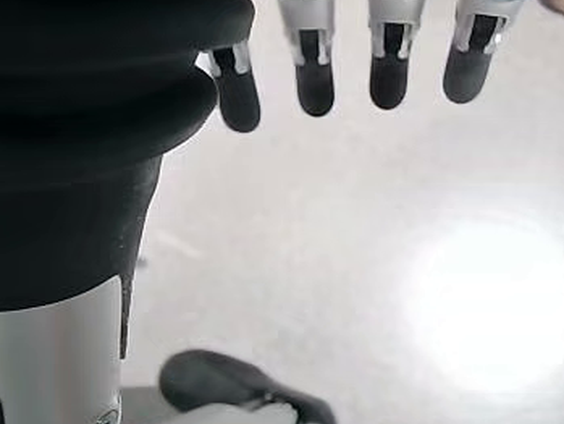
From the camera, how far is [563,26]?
63.7 cm

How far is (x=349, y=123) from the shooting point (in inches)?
24.82

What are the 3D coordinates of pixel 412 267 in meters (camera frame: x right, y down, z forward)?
(0.160, 0.068, 0.592)

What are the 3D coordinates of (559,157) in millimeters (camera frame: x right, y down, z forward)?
(363, -70, 605)

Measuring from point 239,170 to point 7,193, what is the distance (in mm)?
580

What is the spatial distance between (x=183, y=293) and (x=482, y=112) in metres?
0.439

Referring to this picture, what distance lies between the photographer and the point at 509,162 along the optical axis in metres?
0.607

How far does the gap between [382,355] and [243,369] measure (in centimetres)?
16.0

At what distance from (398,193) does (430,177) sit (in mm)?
47

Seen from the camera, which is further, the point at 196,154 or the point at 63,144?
the point at 196,154

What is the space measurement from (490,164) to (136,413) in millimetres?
510

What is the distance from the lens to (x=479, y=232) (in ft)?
1.950

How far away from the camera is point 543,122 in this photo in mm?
615

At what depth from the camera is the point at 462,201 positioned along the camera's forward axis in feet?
1.976

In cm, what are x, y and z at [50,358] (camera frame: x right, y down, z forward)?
(-2.7, 1.8, 6.5)

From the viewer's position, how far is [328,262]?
60.1 centimetres

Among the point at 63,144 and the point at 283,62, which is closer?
the point at 63,144

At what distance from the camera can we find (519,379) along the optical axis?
561 mm

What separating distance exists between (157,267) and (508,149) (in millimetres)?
461

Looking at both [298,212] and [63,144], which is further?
[298,212]

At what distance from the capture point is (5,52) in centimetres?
4.4
